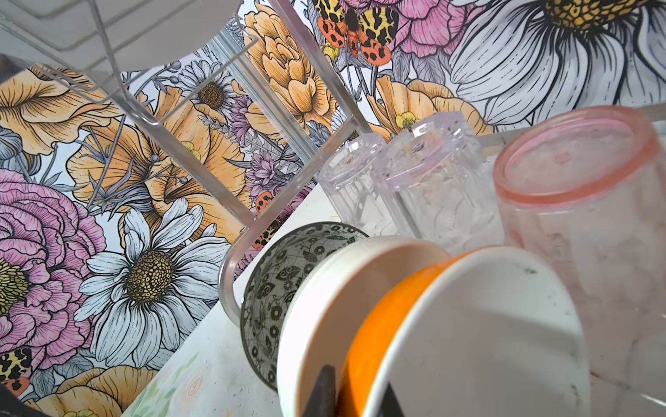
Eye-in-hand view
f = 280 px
In the actual world, the pinkish cup at pixel (589, 236) is how far from the spot at (381, 385) (centimetres)? Leave out the unit.
8.9

Please report the distance between the lens and the pinkish cup at pixel (589, 236). (in centimetres) Leave out the unit.
9.4

Estimate the distance that separates the spot at (171, 69) and the spot at (229, 99). (in centimetres) Leave out the unit.
12.2

Along the viewing direction, how far away is the spot at (403, 92) (centimetres)? Leave out the unit.
44.7

Quick one: depth of the spot at (57, 295) (centimetres)? Leave out the unit.
56.0

The spot at (229, 99) vs the spot at (26, 131): is the first one farther from the camera?
Yes.

